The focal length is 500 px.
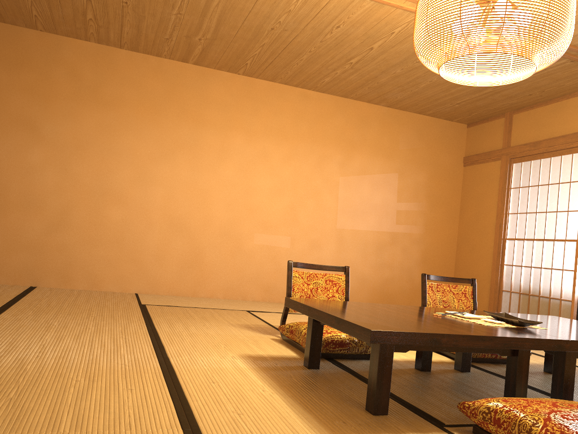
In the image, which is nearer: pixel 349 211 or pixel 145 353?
pixel 145 353

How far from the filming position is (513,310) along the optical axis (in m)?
8.40

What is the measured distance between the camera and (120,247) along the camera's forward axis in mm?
5164

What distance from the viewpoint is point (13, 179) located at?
15.9ft

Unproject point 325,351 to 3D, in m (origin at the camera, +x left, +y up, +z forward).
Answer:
(-0.22, -0.73, 2.95)

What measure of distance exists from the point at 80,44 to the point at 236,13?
193cm

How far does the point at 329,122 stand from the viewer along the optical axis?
5.95m

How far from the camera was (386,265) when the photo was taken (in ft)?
20.3

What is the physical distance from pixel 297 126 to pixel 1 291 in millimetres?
3450

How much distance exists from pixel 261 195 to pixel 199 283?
3.93 ft

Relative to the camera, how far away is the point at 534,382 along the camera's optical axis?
9.56 feet

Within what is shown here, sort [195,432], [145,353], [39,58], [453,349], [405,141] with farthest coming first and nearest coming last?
[405,141] → [39,58] → [145,353] → [453,349] → [195,432]

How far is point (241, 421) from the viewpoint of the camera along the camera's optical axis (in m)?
1.78

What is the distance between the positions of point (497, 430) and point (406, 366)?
1248 millimetres

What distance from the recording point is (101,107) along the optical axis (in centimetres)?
511

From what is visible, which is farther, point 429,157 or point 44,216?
point 429,157

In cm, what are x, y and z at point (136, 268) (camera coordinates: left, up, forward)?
(159, -43, 521)

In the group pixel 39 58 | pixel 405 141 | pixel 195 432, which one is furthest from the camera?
pixel 405 141

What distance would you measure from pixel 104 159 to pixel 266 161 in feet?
5.67

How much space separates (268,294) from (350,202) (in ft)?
4.85

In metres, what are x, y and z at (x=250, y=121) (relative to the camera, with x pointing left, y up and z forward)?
(0.44, 1.18, 5.63)

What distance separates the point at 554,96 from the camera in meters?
5.25

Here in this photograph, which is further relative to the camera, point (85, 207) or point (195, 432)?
point (85, 207)
